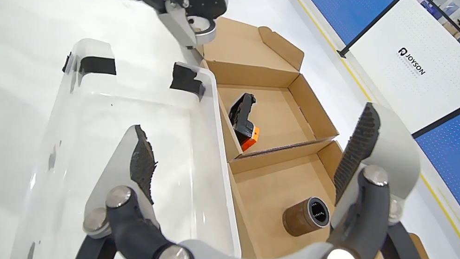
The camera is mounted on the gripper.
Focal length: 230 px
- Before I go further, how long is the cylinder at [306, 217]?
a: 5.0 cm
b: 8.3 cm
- b
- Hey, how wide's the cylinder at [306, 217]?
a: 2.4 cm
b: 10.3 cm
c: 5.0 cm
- c
